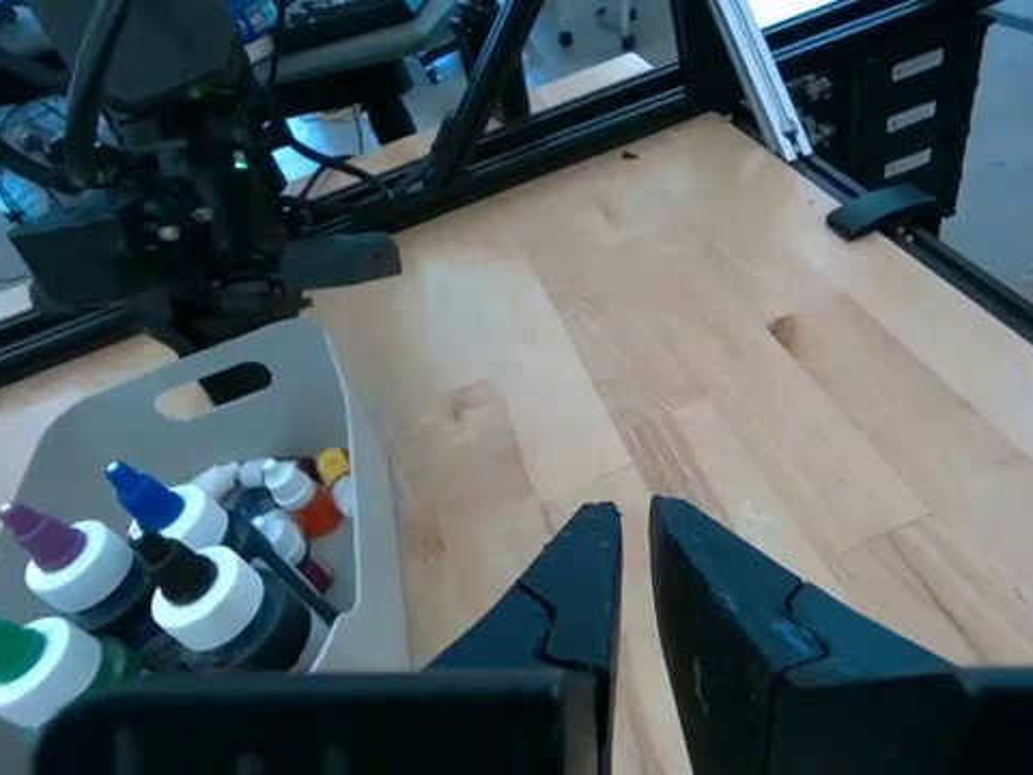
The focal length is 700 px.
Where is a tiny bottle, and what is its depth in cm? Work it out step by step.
Position in the image: (224, 606)
Edge pixels: (194, 654), (248, 564)
Size in the image = sqrt((248 - 194)^2 + (654 - 564)^2) = 105 px
Real size: about 2.9 cm
Depth = focal length * real size / size in the image = 700 * 2.9 / 105 = 19.3 cm
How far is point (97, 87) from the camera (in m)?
0.236
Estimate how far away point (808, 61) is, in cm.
53.4
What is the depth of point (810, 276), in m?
0.379
